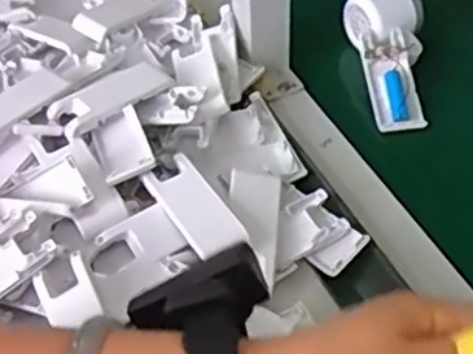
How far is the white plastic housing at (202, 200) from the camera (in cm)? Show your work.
Opposite edges: (177, 155), (244, 242)
True size: about 8.0 cm
Apparent size = sqrt((244 - 177)^2 + (242 - 155)^2) = 110 px
Focal length: about 740 px
Distance from the camera = focal length * true size / apparent size = 740 * 8.0 / 110 = 53.8 cm
